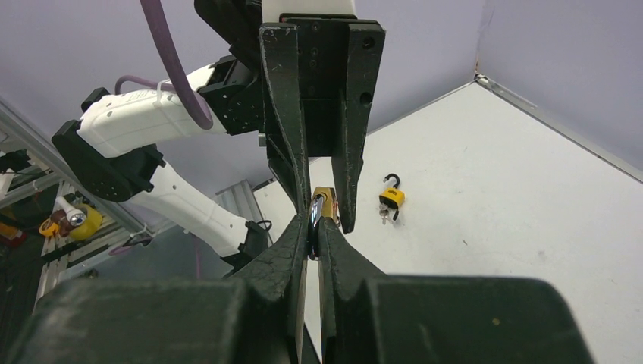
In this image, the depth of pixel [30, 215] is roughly 1.201 m.
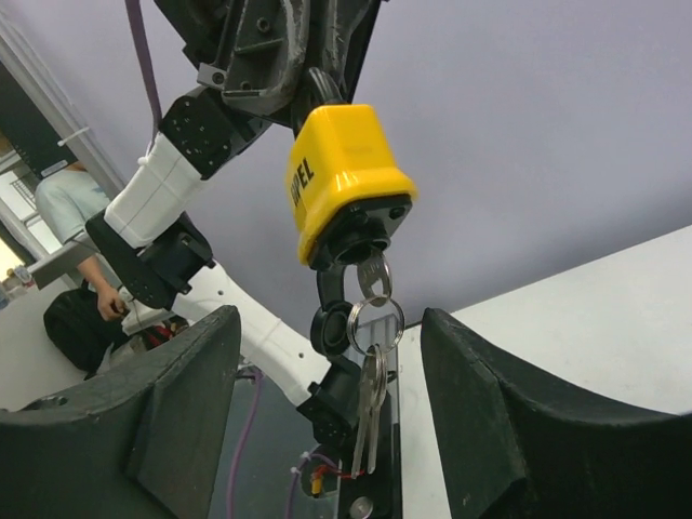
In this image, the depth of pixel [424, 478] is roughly 0.565 m.
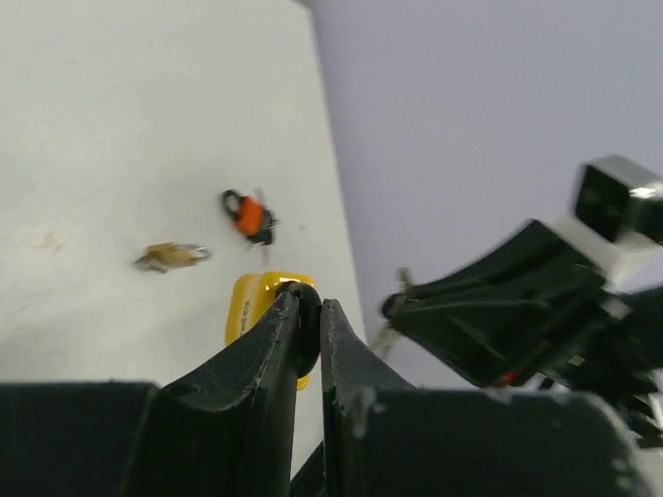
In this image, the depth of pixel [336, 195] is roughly 0.839 m.
